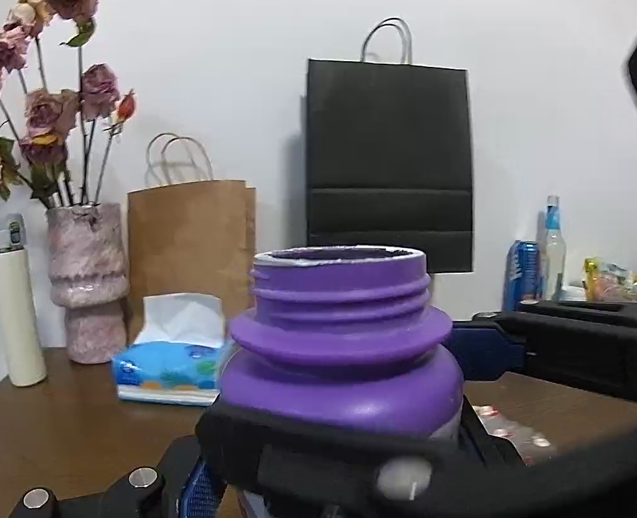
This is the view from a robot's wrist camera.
Question: Under 3.2 centimetres from the camera, the point at x=252, y=385? Answer yes or no.
Answer: No

Question: Hey, which is nearer the camera, the point at x=99, y=44 or the point at x=252, y=429?
Answer: The point at x=252, y=429

Question: is the point at x=178, y=460 closer than 3.8 centimetres to the camera
Answer yes or no.
Answer: No

Question: The point at x=126, y=109 is how far from the camera? Don't use digits.
Answer: Thirty-nine centimetres

Question: Is the point at x=433, y=137 out past 100 centimetres from the camera? Answer yes or no.
Answer: No

